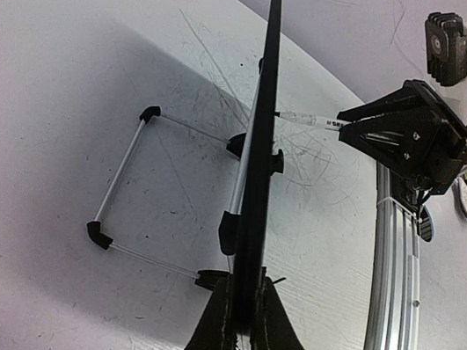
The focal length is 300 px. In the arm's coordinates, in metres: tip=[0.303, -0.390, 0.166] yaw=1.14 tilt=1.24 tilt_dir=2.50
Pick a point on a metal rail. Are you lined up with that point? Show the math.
Metal rail: at (396, 254)
Where the gripper would land, going straight down: (142, 318)
Error right in the image ≈ 0.353 m
Error up in the image ≈ 0.106 m
Image right, in the arm's axes = (cos(yaw), sin(yaw)) = (cos(1.14), sin(1.14)) = (0.418, 0.909)
Image up, in the arm's axes = (-sin(yaw), cos(yaw)) = (-0.909, 0.418)
Move = error right * image right + error up * image up = 0.353 * (0.418, 0.909) + 0.106 * (-0.909, 0.418) = (0.051, 0.365) m
New position = tip + move = (0.303, -0.390) + (0.051, 0.365) = (0.354, -0.025) m
Distance to move = sqrt(0.051^2 + 0.365^2) = 0.369 m
Lined up (within 0.02 m)? 0.369 >= 0.02, so no
